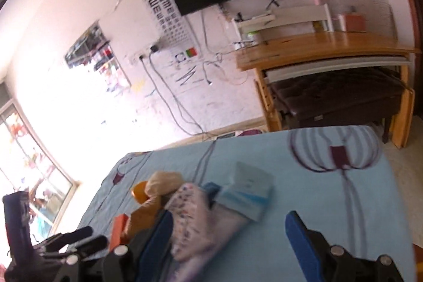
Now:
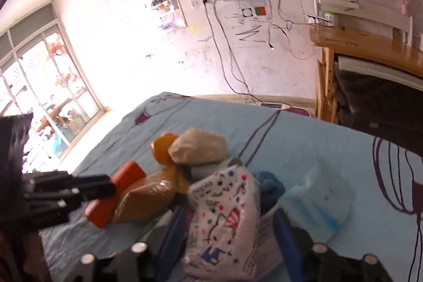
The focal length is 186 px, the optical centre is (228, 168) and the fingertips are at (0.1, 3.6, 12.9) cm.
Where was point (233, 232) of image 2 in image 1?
[192, 218]
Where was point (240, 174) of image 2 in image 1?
[189, 186]
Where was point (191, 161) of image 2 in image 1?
[161, 193]
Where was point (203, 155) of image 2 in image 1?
[168, 186]
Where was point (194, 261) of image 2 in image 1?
[178, 248]
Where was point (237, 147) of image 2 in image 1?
[190, 175]
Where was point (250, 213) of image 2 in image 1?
[199, 205]
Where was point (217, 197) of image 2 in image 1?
[182, 207]
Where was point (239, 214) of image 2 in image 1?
[194, 209]
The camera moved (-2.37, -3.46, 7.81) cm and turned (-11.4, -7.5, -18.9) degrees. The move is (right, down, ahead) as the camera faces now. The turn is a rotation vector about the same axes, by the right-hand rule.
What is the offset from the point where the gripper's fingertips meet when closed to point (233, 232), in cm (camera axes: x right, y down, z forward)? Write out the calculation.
Match in image 1: (192, 218)
Lens distortion: small
Corrected for the turn = (192, 218) rotated by (11.4, 7.5, 18.9) degrees = (209, 170)
Shift in y = 170 - 232 = -62 px
Pixels from centre = 170 - 168 = 2 px
Depth = (focal length × move down - pixels from centre × move ahead) / shift = (186 × (-3.46) - 2 × 7.81) / (-62) = (-643.56 - 15.62) / (-62) = -659.18 / (-62) = 10.6 cm
Right of the camera ≈ 0.3 cm
Down from the camera ≈ 3.8 cm
Offset = (right, down, depth) - fingertips = (0.3, 3.8, 10.6) - (0.1, 3.6, 12.9) = (0.2, 0.2, -2.3) cm
Between the fingers? yes
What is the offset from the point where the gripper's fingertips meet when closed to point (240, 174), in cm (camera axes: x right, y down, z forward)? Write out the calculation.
Match in image 1: (189, 186)
Lens distortion: small
Corrected for the turn = (189, 186) rotated by (11.4, 7.5, 18.9) degrees = (216, 140)
Shift in y = 140 - 174 = -34 px
Pixels from centre = 140 - 168 = -28 px
Depth = (focal length × move down - pixels from centre × move ahead) / shift = (186 × (-3.46) - (-28) × 7.81) / (-34) = (-643.56 - (-218.68)) / (-34) = -424.88 / (-34) = 12.5 cm
Right of the camera = (x - centre x) × depth / focal length = (240 - 228) × 12.5 / 186 = 0.8 cm
Down from the camera = (y - centre y) × depth / focal length = (174 - 168) × 12.5 / 186 = 0.4 cm
Offset = (right, down, depth) - fingertips = (0.8, 0.4, 12.5) - (0.1, 3.6, 12.9) = (0.7, -3.2, -0.4) cm
Between the fingers? no
